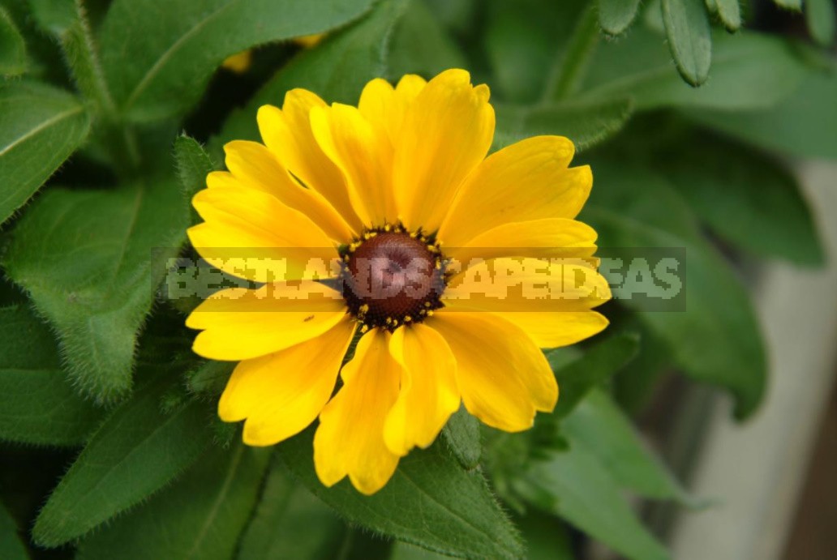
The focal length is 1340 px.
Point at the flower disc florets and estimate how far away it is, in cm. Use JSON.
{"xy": [392, 276], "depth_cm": 22.1}
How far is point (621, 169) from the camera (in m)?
0.34
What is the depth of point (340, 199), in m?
0.22
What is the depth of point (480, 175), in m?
0.21
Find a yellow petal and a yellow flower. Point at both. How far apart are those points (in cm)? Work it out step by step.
Yellow petal: at (527, 286), depth ≈ 21.1 cm
Yellow flower: at (388, 230), depth ≈ 22.8 cm
Gap across the image ≈ 2.4 cm
Depth gap = 22.8 - 21.1 = 1.7 cm
Distance = sqrt(gap across the image^2 + depth gap^2) = sqrt(2.4^2 + 1.7^2) = 2.9 cm
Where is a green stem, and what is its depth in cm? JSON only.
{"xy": [573, 58], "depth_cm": 29.7}
